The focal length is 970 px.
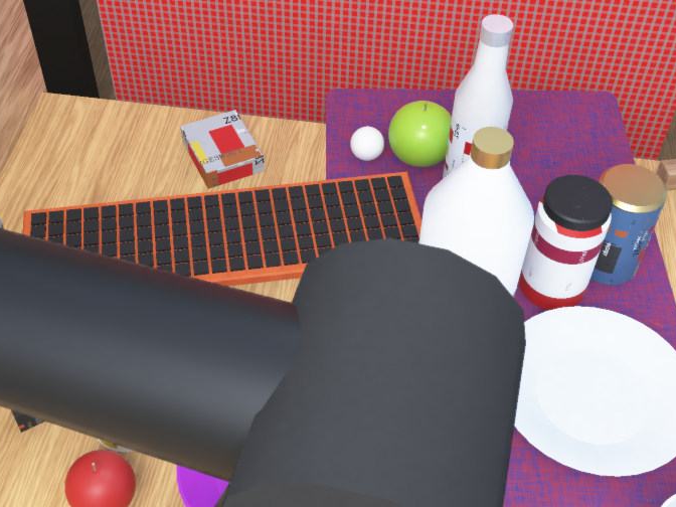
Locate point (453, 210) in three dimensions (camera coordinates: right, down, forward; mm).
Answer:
(89, -33, 753)

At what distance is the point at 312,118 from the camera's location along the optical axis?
5.065 feet

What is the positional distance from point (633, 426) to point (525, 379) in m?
0.11

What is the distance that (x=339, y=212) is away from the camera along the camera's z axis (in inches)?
42.20

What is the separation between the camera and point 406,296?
1.241 feet

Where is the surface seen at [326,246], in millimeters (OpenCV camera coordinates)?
(-12, -7, 1043)

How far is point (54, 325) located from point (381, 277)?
14.0cm

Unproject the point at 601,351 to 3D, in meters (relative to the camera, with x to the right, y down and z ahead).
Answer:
(0.262, 0.098, 0.977)

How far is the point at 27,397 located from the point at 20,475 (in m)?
0.50

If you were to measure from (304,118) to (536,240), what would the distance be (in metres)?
0.67

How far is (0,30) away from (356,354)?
860 mm

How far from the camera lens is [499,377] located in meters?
0.38

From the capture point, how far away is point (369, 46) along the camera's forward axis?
142.2cm

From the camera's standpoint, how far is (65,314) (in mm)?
406

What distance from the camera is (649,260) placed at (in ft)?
3.48

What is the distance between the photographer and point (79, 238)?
1038mm

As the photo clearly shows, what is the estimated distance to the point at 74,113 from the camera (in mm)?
1192
